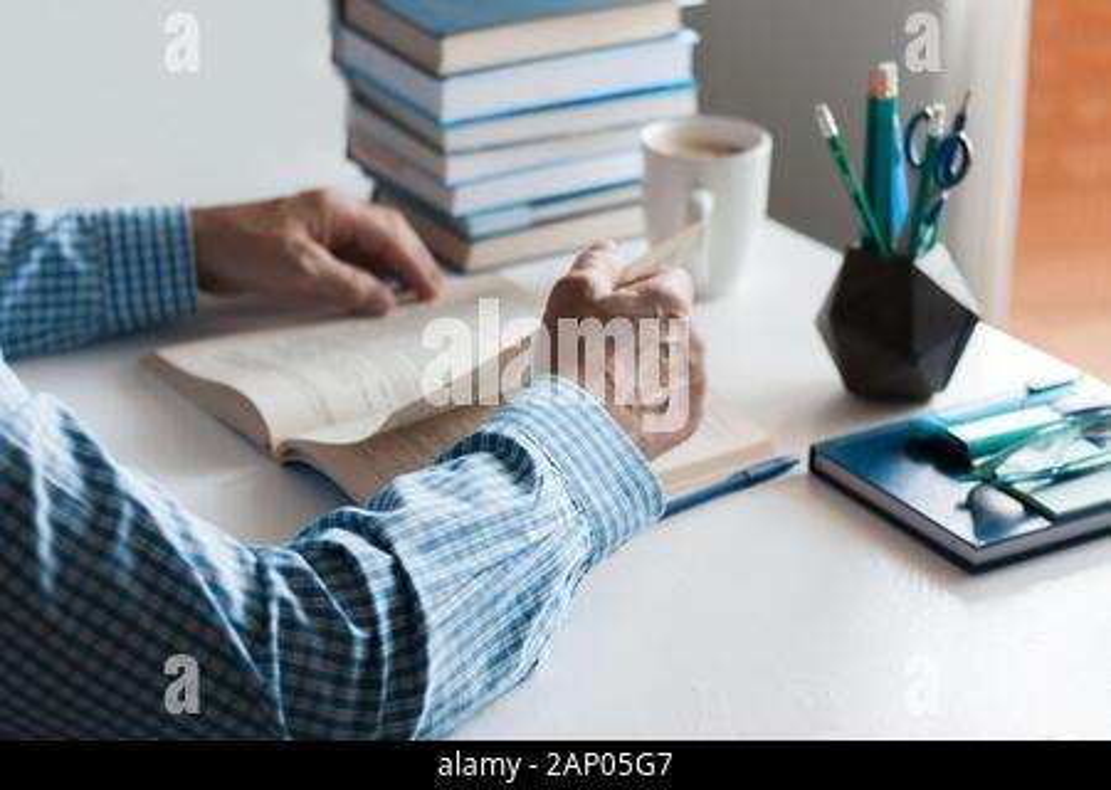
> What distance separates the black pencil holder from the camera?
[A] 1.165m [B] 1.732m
A
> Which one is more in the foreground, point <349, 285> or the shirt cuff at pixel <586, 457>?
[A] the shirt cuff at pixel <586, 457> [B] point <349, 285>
A
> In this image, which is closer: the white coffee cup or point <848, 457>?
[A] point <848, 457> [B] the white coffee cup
A
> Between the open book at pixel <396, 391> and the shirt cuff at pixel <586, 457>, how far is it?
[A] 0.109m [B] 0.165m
B
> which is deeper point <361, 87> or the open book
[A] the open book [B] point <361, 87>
B
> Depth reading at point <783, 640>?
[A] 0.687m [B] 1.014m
B
